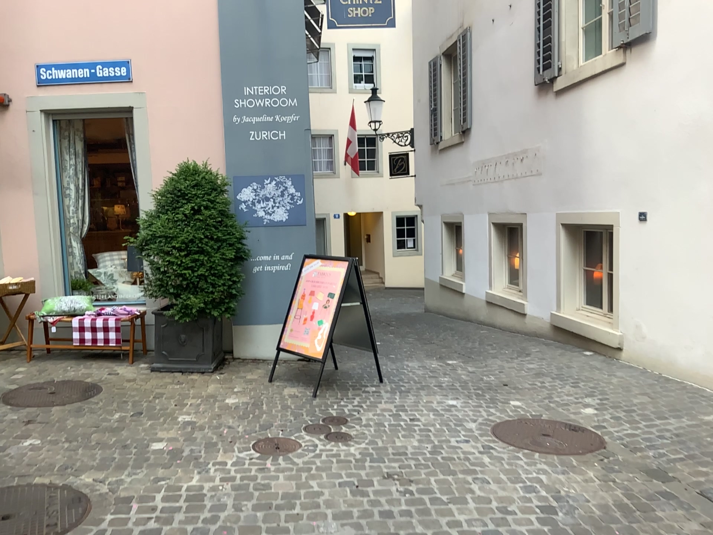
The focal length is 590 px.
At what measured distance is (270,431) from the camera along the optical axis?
3865 millimetres

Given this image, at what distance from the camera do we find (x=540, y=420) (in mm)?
4211

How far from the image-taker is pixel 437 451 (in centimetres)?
359

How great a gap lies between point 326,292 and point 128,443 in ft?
6.24

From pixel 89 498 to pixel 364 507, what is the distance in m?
1.33

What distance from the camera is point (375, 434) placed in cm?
386

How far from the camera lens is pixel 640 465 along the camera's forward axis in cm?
341

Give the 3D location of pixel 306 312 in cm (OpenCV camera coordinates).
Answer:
(-37, 37, 498)

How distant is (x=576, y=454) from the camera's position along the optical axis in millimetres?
3598

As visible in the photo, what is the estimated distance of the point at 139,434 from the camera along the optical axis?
3738 mm

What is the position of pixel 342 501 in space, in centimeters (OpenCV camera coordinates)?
(-4, 114, 290)

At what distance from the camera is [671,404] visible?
4.39 metres

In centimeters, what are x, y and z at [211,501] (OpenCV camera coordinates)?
(-67, 112, 286)

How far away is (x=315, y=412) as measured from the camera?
4.28 m
